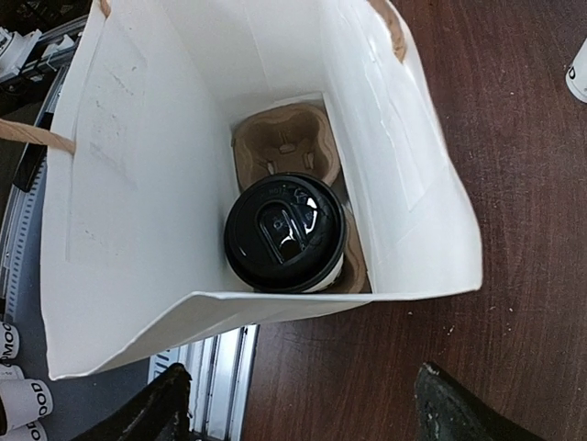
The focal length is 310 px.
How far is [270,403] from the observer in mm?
296

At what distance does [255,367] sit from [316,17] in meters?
0.34

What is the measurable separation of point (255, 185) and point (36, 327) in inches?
18.53

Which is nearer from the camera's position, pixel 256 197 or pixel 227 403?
pixel 256 197

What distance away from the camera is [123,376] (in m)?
0.32

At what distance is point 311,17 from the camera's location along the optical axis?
0.702 ft

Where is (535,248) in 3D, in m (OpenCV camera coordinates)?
(0.273, 0.035, 0.286)

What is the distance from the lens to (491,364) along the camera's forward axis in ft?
0.88

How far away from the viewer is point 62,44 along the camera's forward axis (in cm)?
50.7

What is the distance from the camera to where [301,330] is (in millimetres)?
311

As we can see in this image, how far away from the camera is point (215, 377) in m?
0.31

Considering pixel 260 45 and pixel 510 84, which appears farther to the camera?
pixel 510 84

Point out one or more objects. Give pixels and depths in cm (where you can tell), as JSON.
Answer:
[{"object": "pulp carrier", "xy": [284, 143], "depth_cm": 35.0}, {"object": "lid", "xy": [260, 207], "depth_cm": 21.3}, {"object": "takeout coffee", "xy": [284, 233], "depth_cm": 20.4}, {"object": "paper bag", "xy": [119, 165]}]

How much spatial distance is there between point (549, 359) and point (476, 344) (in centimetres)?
10.8

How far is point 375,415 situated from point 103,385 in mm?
352

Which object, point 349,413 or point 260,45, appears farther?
point 349,413

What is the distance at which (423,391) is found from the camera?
86 mm

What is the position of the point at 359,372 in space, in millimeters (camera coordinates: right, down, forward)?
(63, 159, 291)
